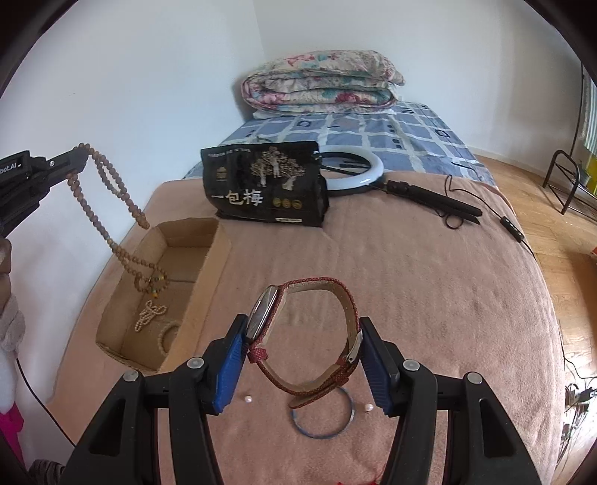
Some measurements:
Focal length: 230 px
[request] Distance of pixel (400, 276) from camera < 15 centimeters? Reply YES or NO.
[reply] NO
[request] Determine whether pixel (478, 214) or pixel (131, 168) is closer to the camera.
[reply] pixel (478, 214)
[request] So how far away from us is pixel (304, 361) in this picture? (Unit: cm)
[reply] 25.6
